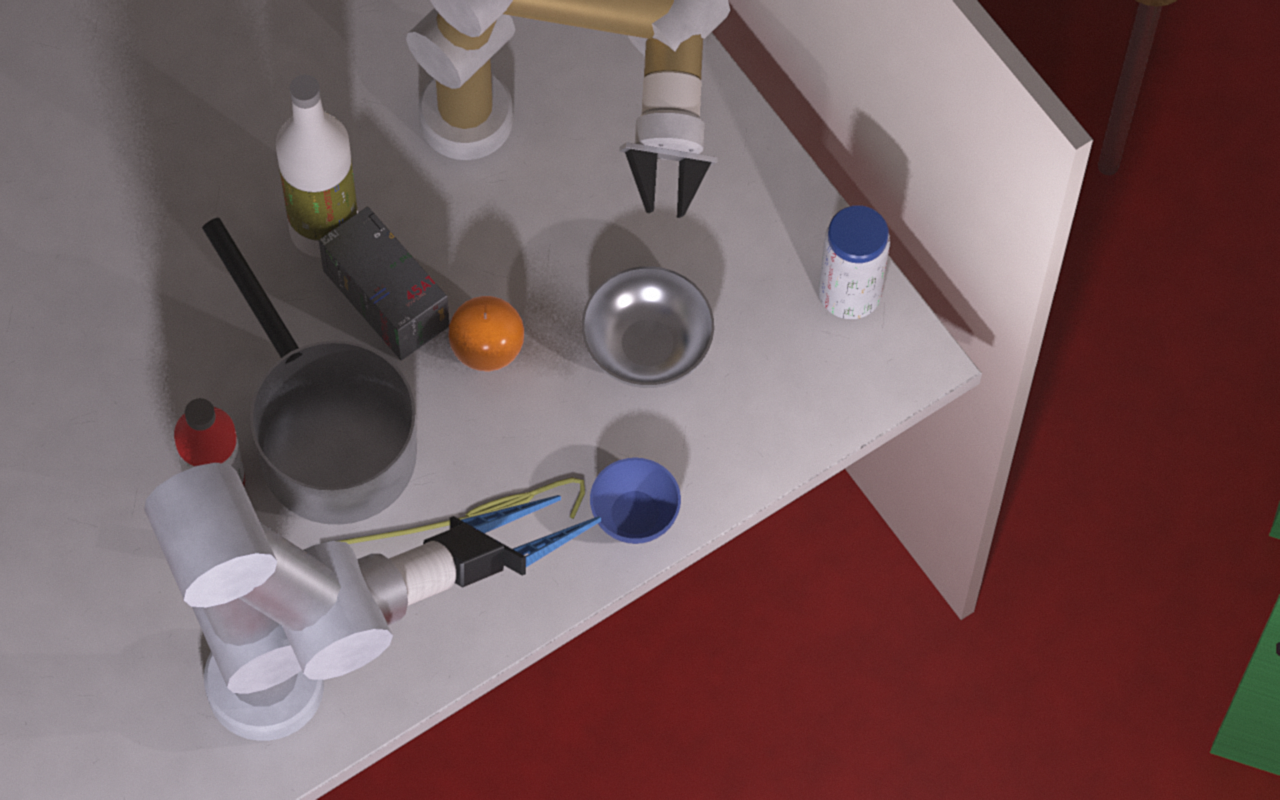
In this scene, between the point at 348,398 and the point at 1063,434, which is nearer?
the point at 348,398

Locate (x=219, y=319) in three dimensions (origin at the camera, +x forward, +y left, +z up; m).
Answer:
(3.926, 0.450, 0.086)

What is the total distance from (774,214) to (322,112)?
0.537 metres

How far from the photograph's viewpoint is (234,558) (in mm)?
3313

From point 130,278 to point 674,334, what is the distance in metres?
0.588

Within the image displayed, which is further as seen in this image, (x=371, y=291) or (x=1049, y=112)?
(x=371, y=291)

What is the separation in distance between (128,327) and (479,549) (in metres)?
0.557

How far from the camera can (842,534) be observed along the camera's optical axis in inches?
183.32

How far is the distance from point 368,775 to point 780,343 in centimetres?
92.5

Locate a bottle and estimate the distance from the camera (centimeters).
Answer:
[314,168], 378.5 centimeters

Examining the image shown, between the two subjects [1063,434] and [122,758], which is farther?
[1063,434]

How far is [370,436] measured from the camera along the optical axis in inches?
152.17

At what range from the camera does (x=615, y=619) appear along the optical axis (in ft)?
15.104

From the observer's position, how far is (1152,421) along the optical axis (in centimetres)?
472.8

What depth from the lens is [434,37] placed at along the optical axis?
3819 mm

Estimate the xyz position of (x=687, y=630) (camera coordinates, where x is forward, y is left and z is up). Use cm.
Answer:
(459.9, -6.0, -28.9)

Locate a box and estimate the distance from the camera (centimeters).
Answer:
(384, 283), 386.4 centimeters

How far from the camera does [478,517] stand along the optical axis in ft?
12.045

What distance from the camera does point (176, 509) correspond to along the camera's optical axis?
333.9cm
